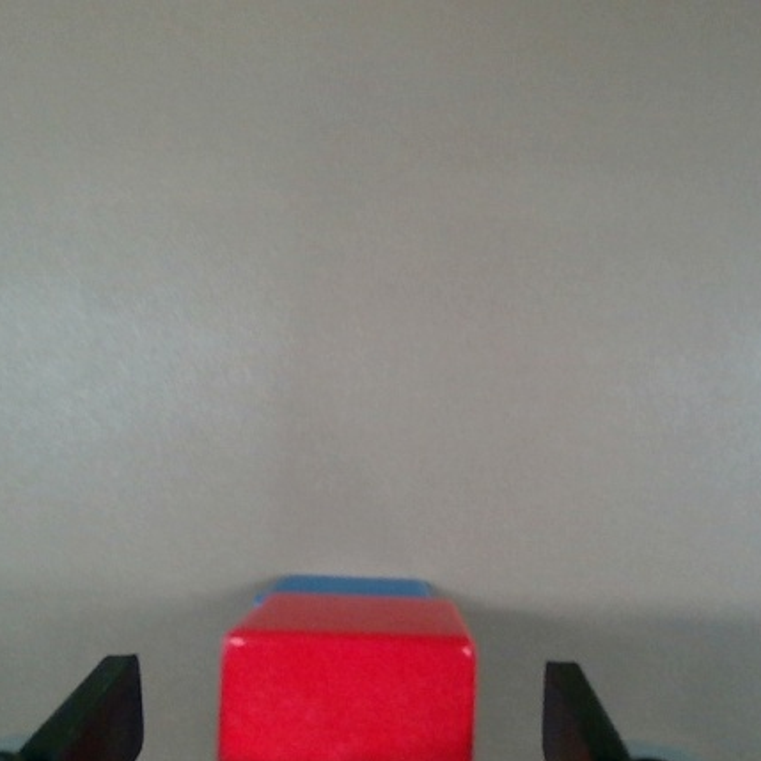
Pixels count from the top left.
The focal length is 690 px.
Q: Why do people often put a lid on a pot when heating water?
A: A lid keeps heat and steam in, so the water boils sooner.
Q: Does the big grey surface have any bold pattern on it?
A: No, it looks plain, with just soft patches of light and shadow.
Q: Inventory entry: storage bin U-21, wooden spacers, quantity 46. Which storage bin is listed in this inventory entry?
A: The entry lists storage bin U-21.
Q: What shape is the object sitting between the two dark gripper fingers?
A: It is a box-like block with flat faces and slightly rounded corners.
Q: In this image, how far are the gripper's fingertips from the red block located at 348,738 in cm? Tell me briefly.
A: The red block located at 348,738 is located 2.9 centimeters from the end effector's fingertips.
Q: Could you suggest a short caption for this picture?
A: Colourful blocks between gripper fingers
